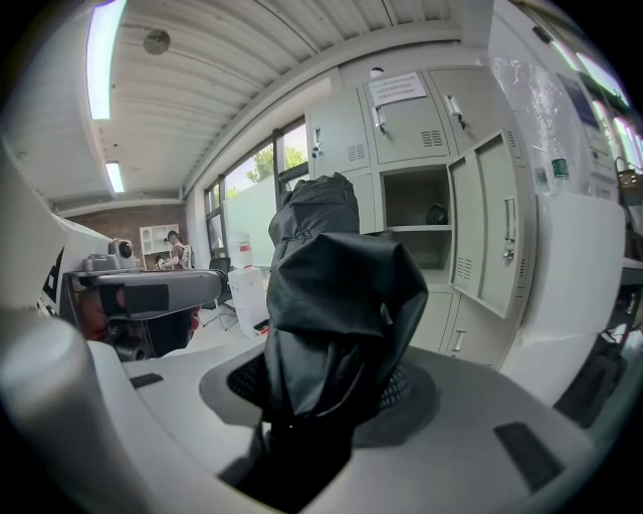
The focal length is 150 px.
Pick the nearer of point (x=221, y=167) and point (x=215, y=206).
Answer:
point (x=221, y=167)
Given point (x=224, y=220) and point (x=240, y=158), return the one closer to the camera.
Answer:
point (x=240, y=158)
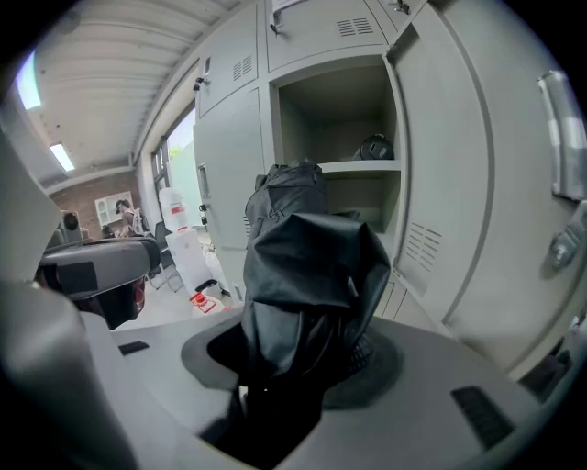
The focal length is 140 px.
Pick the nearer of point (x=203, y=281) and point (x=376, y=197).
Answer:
point (x=376, y=197)
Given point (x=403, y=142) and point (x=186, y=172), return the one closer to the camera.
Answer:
point (x=403, y=142)
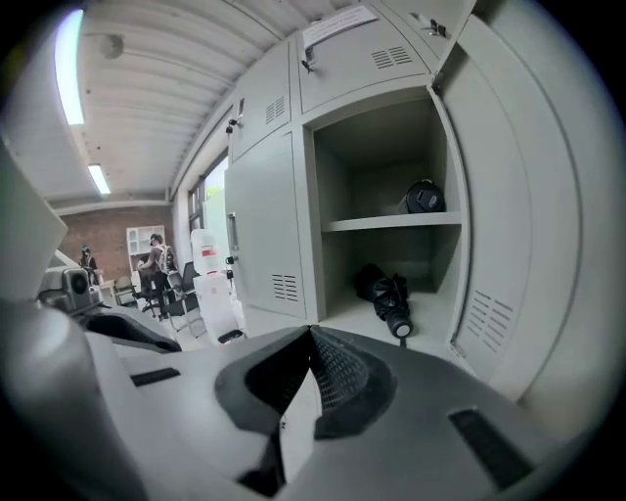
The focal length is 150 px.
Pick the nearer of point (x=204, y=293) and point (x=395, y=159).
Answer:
point (x=395, y=159)
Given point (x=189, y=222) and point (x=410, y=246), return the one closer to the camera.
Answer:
point (x=410, y=246)
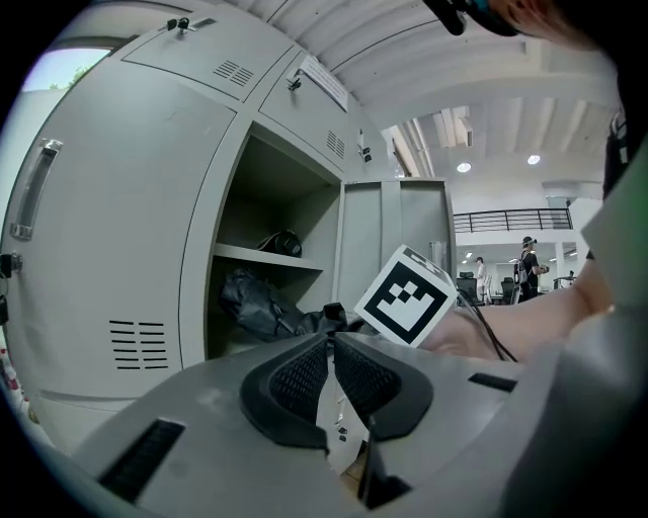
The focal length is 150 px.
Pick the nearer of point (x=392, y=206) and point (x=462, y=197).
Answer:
point (x=392, y=206)
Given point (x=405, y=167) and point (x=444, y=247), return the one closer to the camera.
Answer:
point (x=444, y=247)
